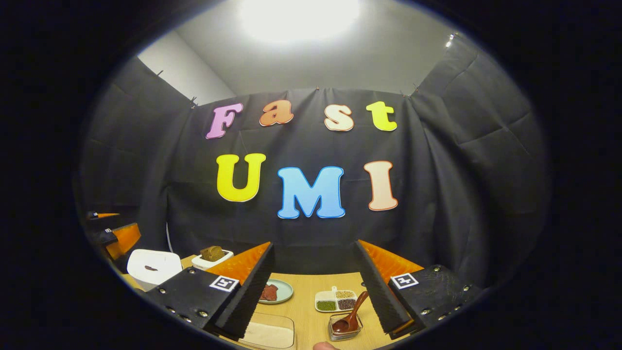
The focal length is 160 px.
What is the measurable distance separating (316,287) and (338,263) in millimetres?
228

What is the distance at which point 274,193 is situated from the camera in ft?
2.61

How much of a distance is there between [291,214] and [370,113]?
0.92m

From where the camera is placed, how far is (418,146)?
2.692 ft

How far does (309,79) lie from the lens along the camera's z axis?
1.61 meters

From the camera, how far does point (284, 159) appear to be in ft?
2.77

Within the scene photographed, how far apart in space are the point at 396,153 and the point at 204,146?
1.23m

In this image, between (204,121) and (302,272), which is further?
(204,121)

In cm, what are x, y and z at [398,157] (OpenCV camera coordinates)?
(52.4, -13.4, 85.0)

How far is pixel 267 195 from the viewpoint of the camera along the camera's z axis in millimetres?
792

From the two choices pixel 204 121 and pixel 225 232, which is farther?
pixel 204 121

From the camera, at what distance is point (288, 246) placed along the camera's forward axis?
0.72 meters

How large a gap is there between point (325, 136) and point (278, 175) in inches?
14.77

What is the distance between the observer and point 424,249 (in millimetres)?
575

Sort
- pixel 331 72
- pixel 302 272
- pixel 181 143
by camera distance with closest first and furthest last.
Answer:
pixel 302 272, pixel 181 143, pixel 331 72

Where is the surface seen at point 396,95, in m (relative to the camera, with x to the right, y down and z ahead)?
(0.738, -0.809, 1.057)

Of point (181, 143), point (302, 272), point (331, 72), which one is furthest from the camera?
point (331, 72)

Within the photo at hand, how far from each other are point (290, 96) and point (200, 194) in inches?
38.08

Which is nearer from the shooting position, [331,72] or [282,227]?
[282,227]

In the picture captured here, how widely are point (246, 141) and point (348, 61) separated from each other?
1.50 m

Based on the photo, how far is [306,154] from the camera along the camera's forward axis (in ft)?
2.80

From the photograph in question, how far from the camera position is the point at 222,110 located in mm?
906

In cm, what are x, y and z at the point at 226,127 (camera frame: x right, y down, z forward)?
(-57.4, -37.5, 88.5)
